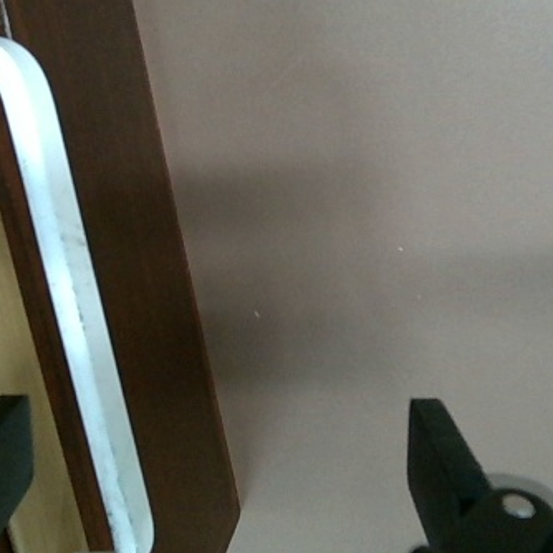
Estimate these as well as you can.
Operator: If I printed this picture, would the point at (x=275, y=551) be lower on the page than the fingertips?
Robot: yes
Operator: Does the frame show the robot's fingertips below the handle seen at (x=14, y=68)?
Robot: yes
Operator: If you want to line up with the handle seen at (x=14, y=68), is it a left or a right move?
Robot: left
